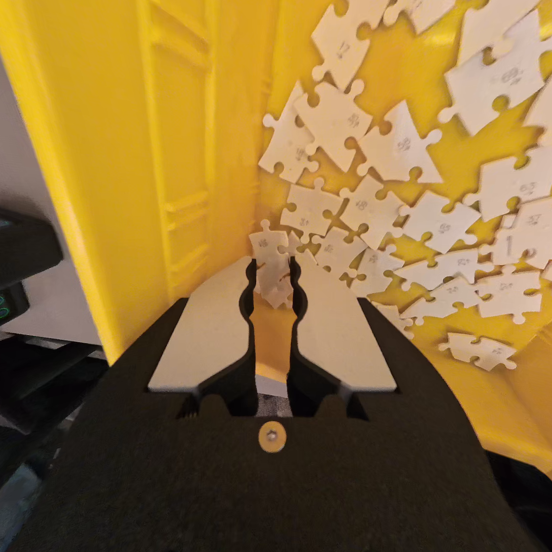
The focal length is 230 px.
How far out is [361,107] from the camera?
0.349 ft

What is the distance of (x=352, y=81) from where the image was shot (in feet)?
0.336

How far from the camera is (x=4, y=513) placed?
1057mm

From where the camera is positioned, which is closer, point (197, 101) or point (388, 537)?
point (388, 537)

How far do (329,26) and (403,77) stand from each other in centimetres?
3.7

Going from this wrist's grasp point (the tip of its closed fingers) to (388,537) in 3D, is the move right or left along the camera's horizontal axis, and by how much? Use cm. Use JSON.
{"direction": "right", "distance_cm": 1.9}

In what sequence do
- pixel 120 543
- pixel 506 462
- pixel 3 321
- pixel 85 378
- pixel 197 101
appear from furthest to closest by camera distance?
pixel 85 378 > pixel 3 321 > pixel 506 462 > pixel 197 101 > pixel 120 543

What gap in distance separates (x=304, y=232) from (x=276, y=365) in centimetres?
8.1

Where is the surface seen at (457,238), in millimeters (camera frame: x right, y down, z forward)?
(95, -20, 121)

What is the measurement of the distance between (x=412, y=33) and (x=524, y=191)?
3.29 inches

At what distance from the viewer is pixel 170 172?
7.3cm

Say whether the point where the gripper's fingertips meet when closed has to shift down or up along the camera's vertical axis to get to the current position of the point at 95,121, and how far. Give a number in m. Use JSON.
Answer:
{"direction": "up", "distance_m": 0.023}

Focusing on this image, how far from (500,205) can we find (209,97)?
13.6cm

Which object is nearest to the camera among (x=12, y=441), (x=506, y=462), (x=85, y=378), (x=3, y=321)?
(x=506, y=462)

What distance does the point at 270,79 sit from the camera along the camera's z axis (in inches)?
4.32

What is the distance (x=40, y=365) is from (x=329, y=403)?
60.4 centimetres

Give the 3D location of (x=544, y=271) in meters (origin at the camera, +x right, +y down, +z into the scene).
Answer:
(0.139, -0.002, 0.119)

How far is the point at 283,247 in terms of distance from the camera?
0.146 m

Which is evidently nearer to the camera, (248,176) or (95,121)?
(95,121)

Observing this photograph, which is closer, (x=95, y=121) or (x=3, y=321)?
(x=95, y=121)

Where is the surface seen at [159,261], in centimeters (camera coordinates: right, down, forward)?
(-4.0, -0.5, 8.0)

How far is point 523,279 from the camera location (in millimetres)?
123

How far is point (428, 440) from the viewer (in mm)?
52

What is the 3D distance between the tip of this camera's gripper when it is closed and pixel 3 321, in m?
0.348

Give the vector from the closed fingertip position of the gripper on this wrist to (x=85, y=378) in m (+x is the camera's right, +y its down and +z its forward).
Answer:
(-0.484, 0.271, 0.448)

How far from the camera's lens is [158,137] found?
65 mm

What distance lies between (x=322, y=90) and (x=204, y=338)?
0.117 metres
